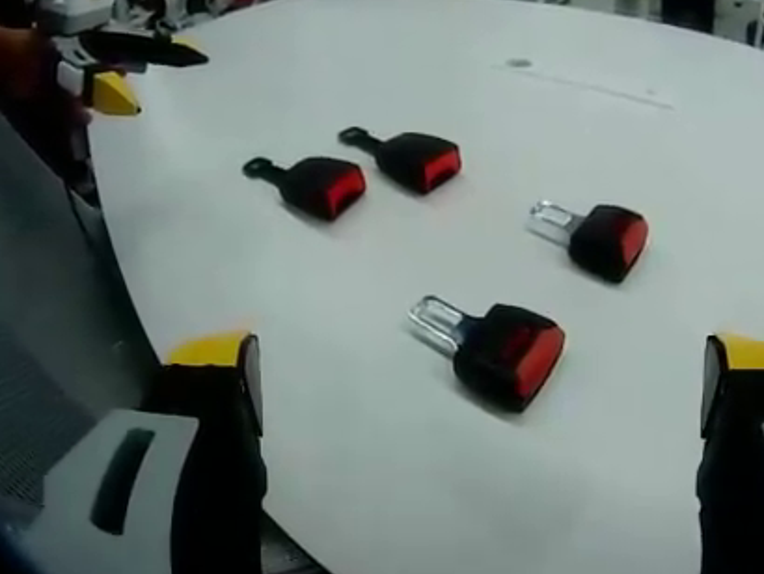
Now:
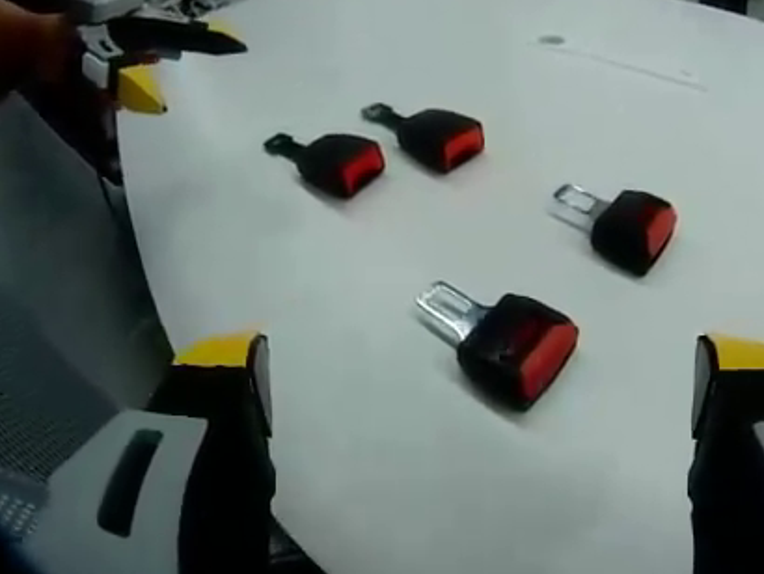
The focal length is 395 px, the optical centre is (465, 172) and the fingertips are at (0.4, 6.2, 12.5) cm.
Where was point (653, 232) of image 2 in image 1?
[627, 242]
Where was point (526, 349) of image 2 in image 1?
[520, 354]
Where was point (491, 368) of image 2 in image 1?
[486, 373]
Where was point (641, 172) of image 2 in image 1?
[610, 187]
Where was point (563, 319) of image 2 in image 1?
[551, 325]
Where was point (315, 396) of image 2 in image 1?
[313, 407]
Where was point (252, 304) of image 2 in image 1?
[241, 321]
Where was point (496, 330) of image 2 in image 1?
[489, 338]
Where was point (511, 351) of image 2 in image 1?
[506, 356]
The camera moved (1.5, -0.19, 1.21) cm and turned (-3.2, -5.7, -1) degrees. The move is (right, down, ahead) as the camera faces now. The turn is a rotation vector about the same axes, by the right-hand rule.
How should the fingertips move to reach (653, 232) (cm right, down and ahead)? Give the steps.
Match in image 1: (627, 242)
Lens distortion: too large to triangulate
Depth: about 23.2 cm
Right of the camera: about 12.1 cm
Down from the camera: about 3.9 cm
From the fingertips = (right, down, depth) - fingertips = (12.1, 3.9, 23.2) - (0.4, 6.2, 12.5) = (11.7, -2.3, 10.7) cm
Would closing now pinch that exact spot? no
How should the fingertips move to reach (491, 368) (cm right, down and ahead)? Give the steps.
Match in image 1: (486, 373)
Lens distortion: significant, but it mostly cancels in the depth
Without the rotation = (486, 373) rotated by (3.2, 5.7, 1) degrees = (521, 348)
Parallax in x = 521 - 491 = 30 px
Pixels from centre = 521 - 465 = 56 px
Depth = (focal length * move right - pixels from centre * move ahead) / parallax = (395 * 1.5 - 56 * 1.21) / 30 = (592.5 - 67.76) / 30 = 524.74 / 30 = 17.5 cm
Right of the camera: about 1.3 cm
Down from the camera: about 9.6 cm
From the fingertips = (right, down, depth) - fingertips = (1.3, 9.6, 17.5) - (0.4, 6.2, 12.5) = (0.9, 3.4, 5.0) cm
Would closing now pinch that exact spot? no
